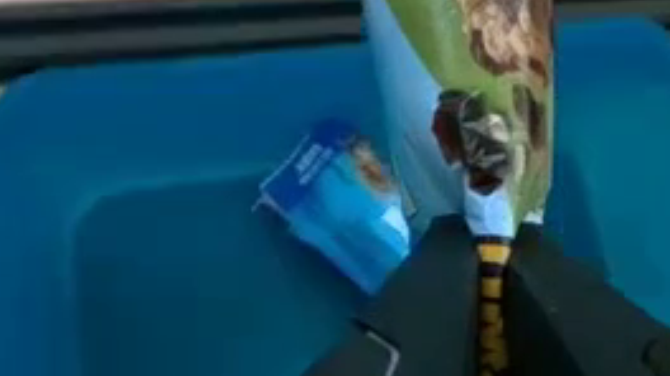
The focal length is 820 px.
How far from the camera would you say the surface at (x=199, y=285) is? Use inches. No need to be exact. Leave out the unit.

10

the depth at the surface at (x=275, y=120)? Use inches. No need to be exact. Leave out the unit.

10

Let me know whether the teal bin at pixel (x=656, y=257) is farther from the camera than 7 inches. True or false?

true

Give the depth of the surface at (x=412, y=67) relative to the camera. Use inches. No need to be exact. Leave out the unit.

4

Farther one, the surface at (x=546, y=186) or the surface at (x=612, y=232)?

surface at (x=612, y=232)

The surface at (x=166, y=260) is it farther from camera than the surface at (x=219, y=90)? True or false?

true

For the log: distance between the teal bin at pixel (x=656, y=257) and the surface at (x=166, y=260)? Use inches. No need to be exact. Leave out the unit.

6

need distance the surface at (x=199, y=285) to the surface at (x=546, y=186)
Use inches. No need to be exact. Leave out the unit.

7

